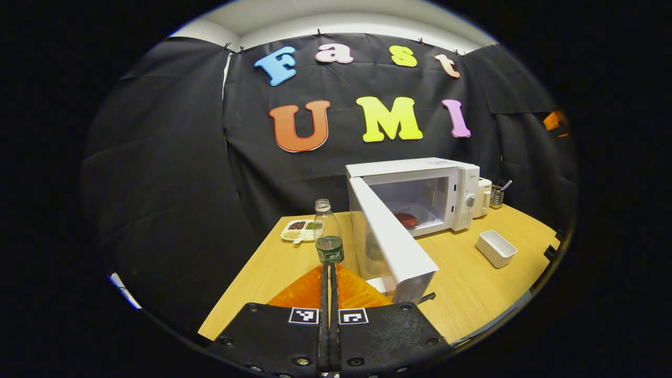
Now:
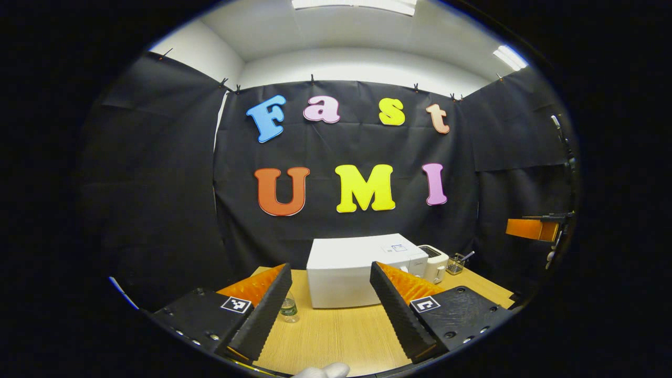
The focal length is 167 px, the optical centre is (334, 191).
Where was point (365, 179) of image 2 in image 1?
[389, 109]
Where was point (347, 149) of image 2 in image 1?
[365, 84]
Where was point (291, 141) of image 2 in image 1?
[306, 80]
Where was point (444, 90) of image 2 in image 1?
[447, 47]
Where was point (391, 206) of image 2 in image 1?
[419, 135]
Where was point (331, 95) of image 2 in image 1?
[341, 43]
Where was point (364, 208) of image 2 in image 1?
[392, 136]
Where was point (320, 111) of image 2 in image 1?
[332, 54]
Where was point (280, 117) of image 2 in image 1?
[291, 63]
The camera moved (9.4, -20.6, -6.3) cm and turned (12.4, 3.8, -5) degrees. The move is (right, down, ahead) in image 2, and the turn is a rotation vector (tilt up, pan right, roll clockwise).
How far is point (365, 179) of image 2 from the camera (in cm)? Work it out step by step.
Match in image 1: (389, 109)
Lens distortion: too large to triangulate
Depth by eye: about 95.8 cm
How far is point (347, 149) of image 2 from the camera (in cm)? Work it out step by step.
Match in image 1: (365, 84)
Lens distortion: too large to triangulate
Depth by eye: about 94.5 cm
